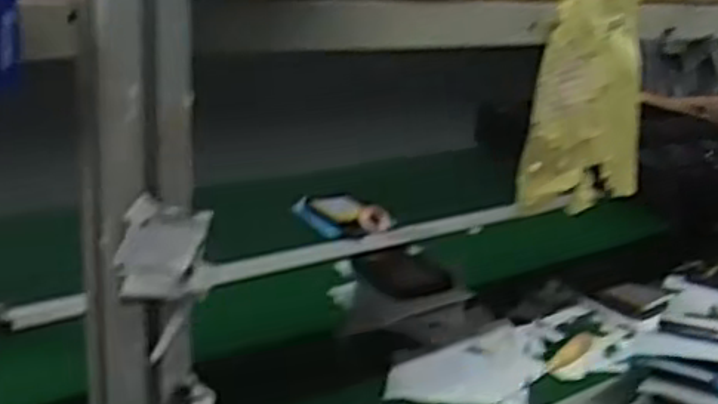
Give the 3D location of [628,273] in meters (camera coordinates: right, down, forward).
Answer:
(0.373, 0.099, 1.229)

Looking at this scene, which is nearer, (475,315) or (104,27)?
(104,27)

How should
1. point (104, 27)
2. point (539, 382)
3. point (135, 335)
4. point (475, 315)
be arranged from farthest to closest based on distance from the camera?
point (475, 315) > point (539, 382) > point (135, 335) > point (104, 27)

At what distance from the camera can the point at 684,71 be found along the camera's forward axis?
211.3cm

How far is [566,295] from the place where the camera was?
104.6 cm

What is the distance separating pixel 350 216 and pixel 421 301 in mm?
307

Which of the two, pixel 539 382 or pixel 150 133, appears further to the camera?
pixel 539 382

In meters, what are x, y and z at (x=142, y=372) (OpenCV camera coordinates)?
(-0.113, 0.092, 0.525)

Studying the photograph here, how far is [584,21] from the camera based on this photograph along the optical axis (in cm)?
68.7

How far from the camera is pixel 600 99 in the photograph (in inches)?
29.30

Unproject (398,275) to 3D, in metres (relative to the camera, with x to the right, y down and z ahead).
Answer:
(0.045, 0.080, 0.995)

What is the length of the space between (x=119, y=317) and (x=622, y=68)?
44.5 centimetres

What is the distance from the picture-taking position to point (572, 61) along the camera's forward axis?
69.3 centimetres

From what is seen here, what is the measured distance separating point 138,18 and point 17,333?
59.3 cm

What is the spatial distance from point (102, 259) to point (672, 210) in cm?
91.9

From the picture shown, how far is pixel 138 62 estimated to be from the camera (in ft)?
1.549

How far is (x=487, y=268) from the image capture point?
961mm

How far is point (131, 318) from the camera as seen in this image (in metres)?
0.514

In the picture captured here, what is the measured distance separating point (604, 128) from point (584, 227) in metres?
0.464

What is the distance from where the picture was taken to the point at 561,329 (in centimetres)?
98.9

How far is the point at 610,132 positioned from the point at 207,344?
473 millimetres

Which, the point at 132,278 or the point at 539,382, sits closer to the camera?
the point at 132,278

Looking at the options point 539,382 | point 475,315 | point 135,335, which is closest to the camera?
point 135,335
